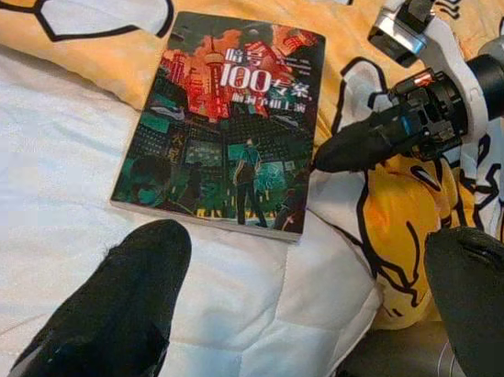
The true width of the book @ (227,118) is 13.8 centimeters.
